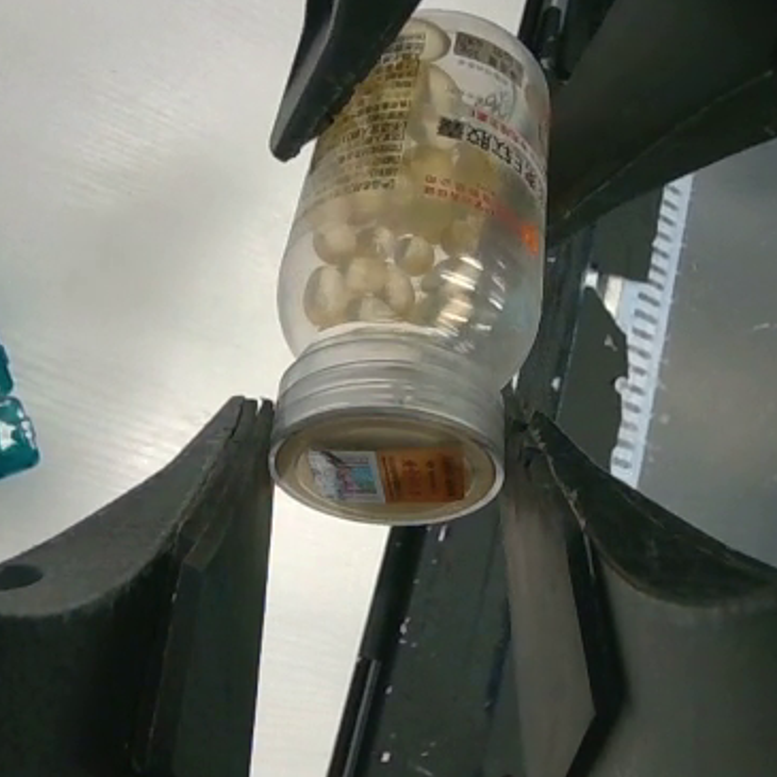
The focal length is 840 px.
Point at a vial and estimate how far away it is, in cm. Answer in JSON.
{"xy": [414, 256], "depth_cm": 14.1}
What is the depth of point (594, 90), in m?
0.186
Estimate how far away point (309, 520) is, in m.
0.385
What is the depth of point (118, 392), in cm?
35.4
